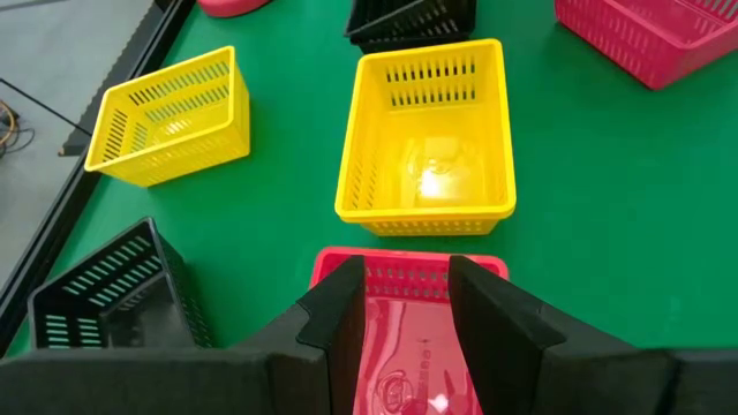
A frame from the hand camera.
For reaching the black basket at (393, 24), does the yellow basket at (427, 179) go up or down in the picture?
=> Up.
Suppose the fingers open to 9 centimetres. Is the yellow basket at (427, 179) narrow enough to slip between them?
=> No.
